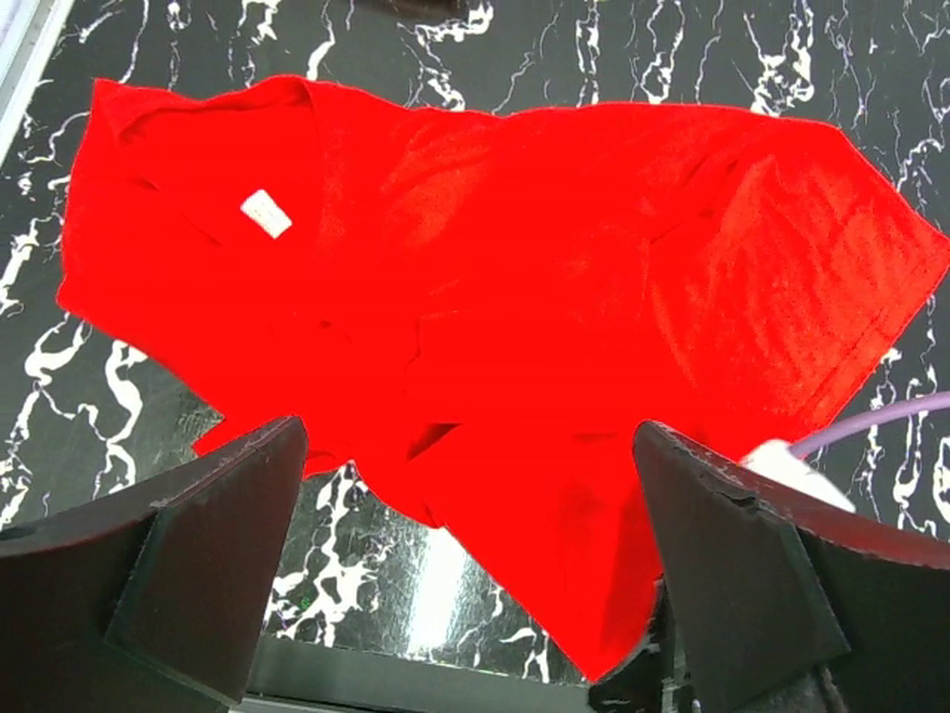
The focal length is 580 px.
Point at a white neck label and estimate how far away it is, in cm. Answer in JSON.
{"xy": [259, 207], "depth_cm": 34.2}
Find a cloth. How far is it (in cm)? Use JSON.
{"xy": [486, 293], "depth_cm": 37.9}
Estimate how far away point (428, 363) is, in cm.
36.0
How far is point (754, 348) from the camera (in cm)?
42.6
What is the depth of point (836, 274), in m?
0.46
